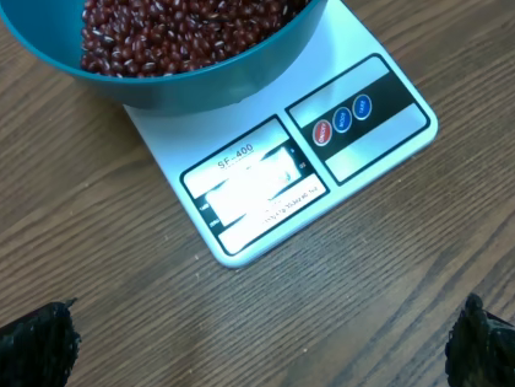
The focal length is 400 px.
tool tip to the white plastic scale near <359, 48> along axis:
18 cm
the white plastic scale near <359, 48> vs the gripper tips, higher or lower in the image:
higher
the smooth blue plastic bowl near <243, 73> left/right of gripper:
left
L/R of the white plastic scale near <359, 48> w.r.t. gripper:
right
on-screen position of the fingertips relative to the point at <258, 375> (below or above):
above
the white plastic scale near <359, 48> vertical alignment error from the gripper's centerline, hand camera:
up 4 cm
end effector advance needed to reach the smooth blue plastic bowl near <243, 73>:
10 cm
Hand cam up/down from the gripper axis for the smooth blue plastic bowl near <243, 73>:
up
